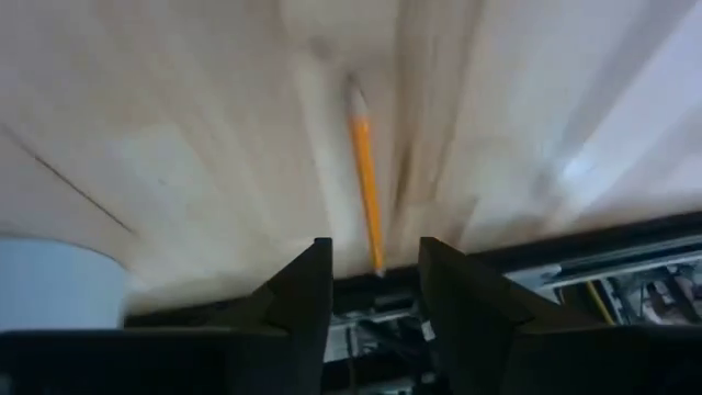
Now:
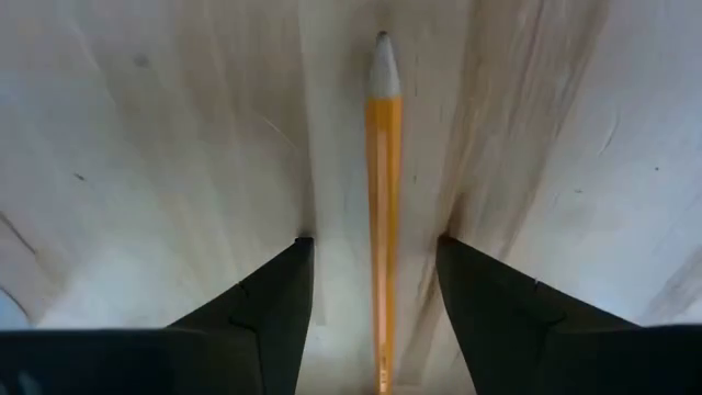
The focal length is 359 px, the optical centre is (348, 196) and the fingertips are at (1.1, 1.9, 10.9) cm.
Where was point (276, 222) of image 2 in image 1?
[300, 185]
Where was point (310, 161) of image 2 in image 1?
[315, 150]
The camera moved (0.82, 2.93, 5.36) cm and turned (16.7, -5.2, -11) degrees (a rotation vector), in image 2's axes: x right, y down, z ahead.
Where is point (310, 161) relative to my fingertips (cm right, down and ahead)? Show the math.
In image 1: (315, 150)
Lens distortion: small
Corrected for the turn = (315, 150) rotated by (-16.7, 5.2, 11) degrees = (347, 252)
Disparity in y = 252 - 161 = 91 px
Pixels from centre = 252 - 196 = 56 px
Depth = (focal length * move down - pixels from centre * move ahead) / disparity = (359 * 2.93 - 56 * 5.36) / 91 = (1051.87 - 300.16) / 91 = 751.71 / 91 = 8.3 cm
Right of the camera = (x - centre x) * depth / focal length = (310 - 348) * 8.3 / 359 = -0.9 cm
Down from the camera = (y - centre y) * depth / focal length = (161 - 196) * 8.3 / 359 = -0.8 cm
From the fingertips = (right, down, depth) - fingertips = (-0.9, -0.8, 8.3) - (1.1, 1.9, 10.9) = (-2.0, -2.7, -2.6) cm
Would closing now pinch that exact spot? no
